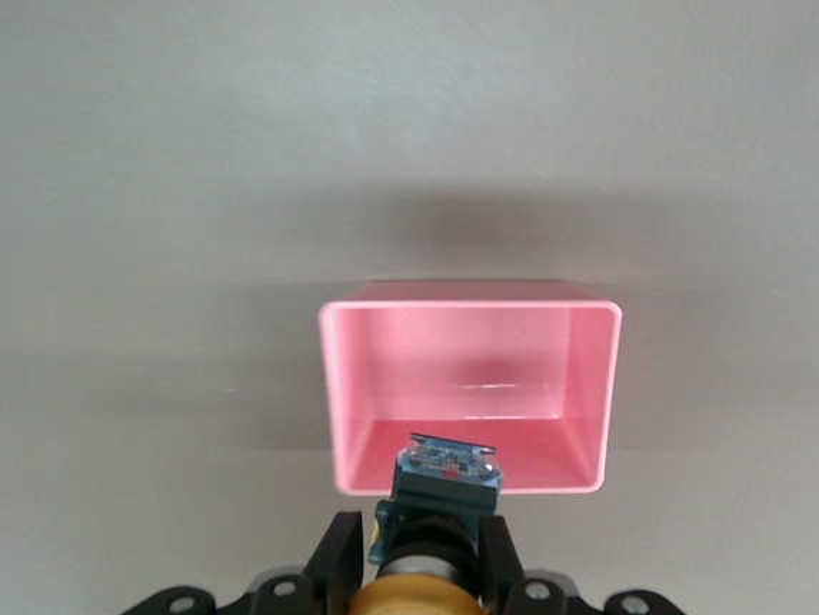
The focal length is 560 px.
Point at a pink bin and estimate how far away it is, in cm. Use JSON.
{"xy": [503, 365], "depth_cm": 34.9}
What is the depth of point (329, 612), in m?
0.126
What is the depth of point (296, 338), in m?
0.340
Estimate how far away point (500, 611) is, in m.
0.119
